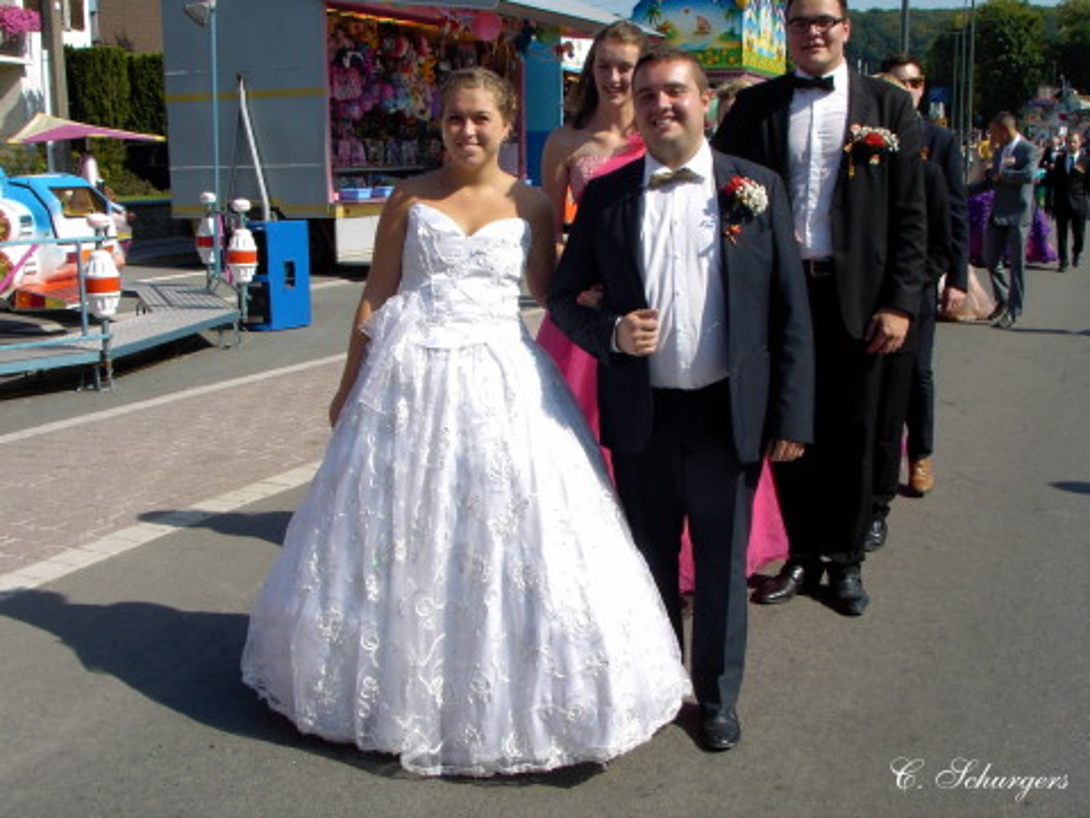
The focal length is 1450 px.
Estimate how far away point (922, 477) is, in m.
6.384
